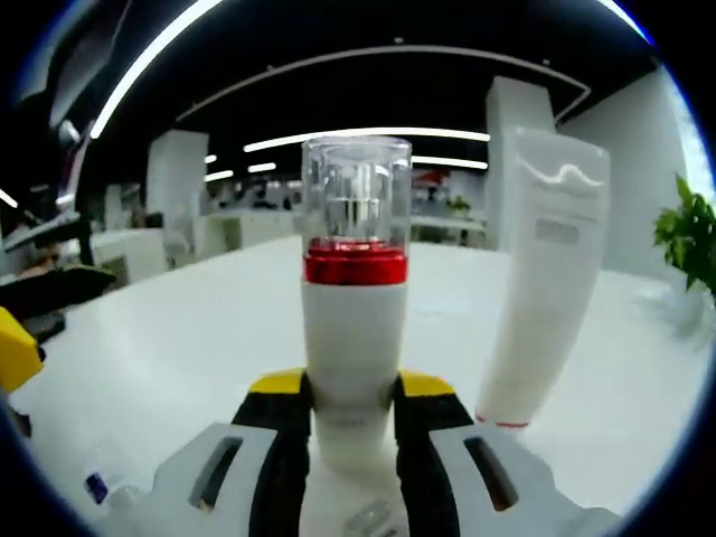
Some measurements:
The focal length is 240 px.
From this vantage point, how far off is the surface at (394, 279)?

I'd say 8.2 centimeters.

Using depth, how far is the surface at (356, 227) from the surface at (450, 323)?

Close to 25.4 centimeters.

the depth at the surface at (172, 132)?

About 284.8 centimeters from the camera.

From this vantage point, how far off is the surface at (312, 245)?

Close to 8.3 centimeters.

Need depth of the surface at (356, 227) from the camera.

About 7.9 centimeters.

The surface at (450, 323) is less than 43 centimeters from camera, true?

Yes

